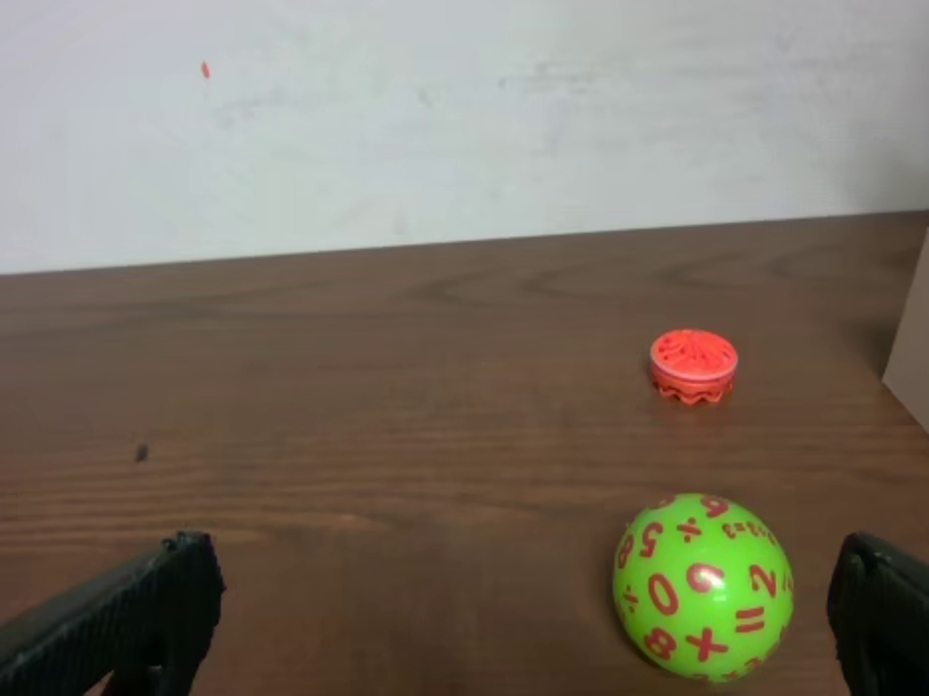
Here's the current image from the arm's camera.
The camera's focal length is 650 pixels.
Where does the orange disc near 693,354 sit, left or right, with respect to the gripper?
Right.
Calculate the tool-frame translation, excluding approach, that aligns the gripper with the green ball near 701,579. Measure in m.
Right by 0.062 meters, down by 0.094 meters.
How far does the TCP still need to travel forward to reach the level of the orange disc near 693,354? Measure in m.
0.277 meters.
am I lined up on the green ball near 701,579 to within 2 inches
No.
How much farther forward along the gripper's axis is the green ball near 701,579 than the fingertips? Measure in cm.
8.6 centimeters.
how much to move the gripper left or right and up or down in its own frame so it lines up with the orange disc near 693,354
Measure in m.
Right by 0.108 meters, down by 0.108 meters.
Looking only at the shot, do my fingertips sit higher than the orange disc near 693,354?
No.
